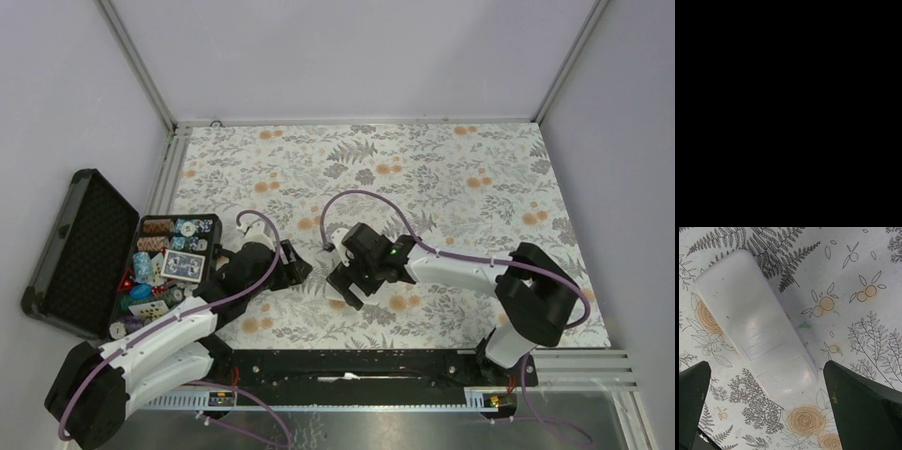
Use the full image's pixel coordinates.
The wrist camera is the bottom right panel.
Please estimate how far the remote control at (754, 336) lies ahead of the gripper tips along its pointing axis. Answer in centimetres. Return JSON.
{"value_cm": 3.1}
Left/right offset of the remote control at (754, 336) with respect to the end effector, in centimetres? Return JSON. Count left as positive.
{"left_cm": 1.0}
